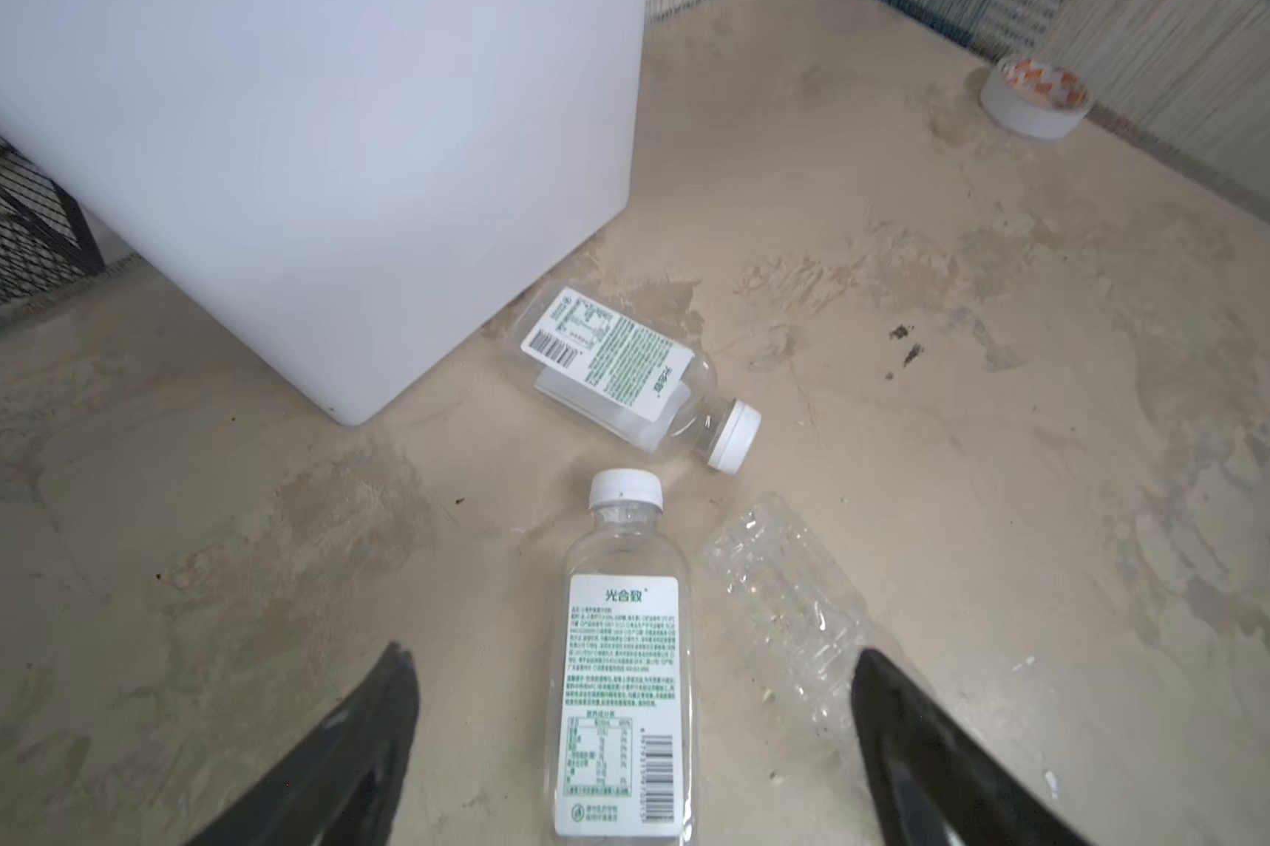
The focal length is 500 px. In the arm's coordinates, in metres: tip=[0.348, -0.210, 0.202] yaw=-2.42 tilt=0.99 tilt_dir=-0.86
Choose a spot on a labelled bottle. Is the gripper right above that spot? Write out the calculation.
Labelled bottle: at (619, 773)
Spot straight below the gripper: (623, 687)
Offset right in the image ≈ -0.002 m
Offset up in the image ≈ -0.029 m
Image right, in the arm's axes = (cos(yaw), sin(yaw)) = (cos(-2.42), sin(-2.42)) = (-0.751, -0.661)
Image up, in the arm's axes = (-sin(yaw), cos(yaw)) = (0.661, -0.751)
Move = offset right * image right + offset up * image up = -0.002 * (-0.751, -0.661) + (-0.029) * (0.661, -0.751) = (-0.018, 0.023) m
Goal = tip + move = (0.348, -0.210) + (-0.018, 0.023) = (0.330, -0.187) m
Length of the move = sqrt((-0.018)^2 + 0.023^2) = 0.029 m
Lined up (within 0.02 m)? 0.029 >= 0.02, so no
